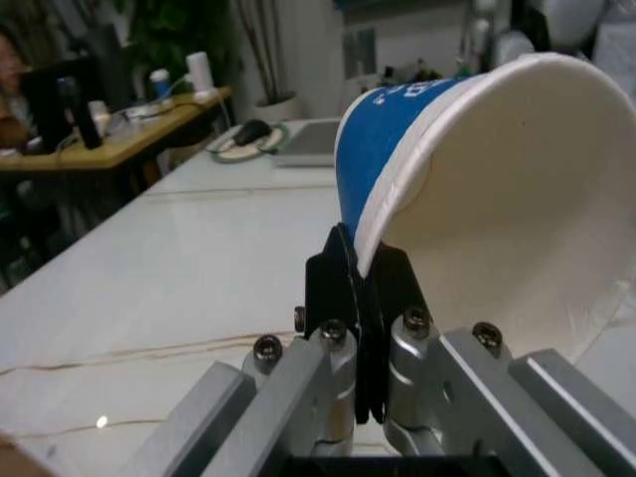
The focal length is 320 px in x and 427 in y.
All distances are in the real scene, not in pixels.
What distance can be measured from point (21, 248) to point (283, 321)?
1989 millimetres

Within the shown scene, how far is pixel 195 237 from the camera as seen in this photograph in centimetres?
57.0

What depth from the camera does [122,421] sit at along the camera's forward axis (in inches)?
12.86

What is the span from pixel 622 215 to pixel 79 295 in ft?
2.08

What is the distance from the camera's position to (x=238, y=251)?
1.664 feet

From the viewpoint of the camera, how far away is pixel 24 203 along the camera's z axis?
1629mm

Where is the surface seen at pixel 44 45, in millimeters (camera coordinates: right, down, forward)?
(-2484, -1345, 2918)

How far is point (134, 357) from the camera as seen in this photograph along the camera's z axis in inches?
15.33

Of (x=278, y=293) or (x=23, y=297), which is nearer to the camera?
(x=278, y=293)

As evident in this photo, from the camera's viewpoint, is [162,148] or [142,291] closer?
[142,291]

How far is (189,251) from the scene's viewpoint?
1.765ft

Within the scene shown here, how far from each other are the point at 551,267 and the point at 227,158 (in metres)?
0.77

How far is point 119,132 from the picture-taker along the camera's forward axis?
1288mm

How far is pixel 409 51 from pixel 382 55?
196mm

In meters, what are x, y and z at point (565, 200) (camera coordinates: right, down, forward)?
(0.110, -0.013, 0.139)

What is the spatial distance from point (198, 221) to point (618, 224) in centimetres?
59.2

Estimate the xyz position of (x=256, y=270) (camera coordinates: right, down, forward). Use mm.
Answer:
(-83, 32, 463)

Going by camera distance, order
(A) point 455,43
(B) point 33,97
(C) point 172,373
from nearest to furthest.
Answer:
1. (C) point 172,373
2. (B) point 33,97
3. (A) point 455,43

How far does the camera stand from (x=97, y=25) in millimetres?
2765

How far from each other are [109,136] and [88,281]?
3.089 feet

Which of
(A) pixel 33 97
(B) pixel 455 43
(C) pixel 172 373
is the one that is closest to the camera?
(C) pixel 172 373

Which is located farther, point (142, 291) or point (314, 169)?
point (314, 169)

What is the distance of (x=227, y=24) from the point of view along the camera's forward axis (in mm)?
2686
